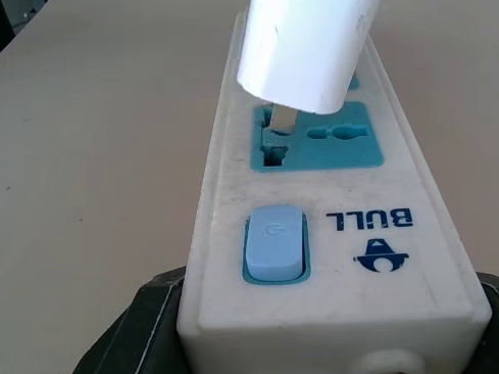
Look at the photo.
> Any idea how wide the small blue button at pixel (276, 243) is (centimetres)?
It measures about 1.1 cm.
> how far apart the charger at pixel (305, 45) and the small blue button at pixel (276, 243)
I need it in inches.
Around 1.5 in.
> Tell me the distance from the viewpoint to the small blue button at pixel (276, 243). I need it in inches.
Close to 3.0 in.
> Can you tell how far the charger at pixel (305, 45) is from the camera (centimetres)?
Close to 7.5 cm.
